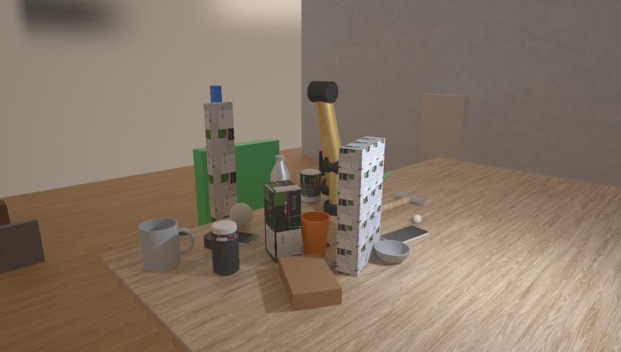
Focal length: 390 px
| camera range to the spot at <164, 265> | 91.5 cm |
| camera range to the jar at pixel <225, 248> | 87.1 cm |
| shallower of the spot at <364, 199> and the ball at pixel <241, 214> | the spot at <364, 199> |
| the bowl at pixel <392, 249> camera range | 100.5 cm |
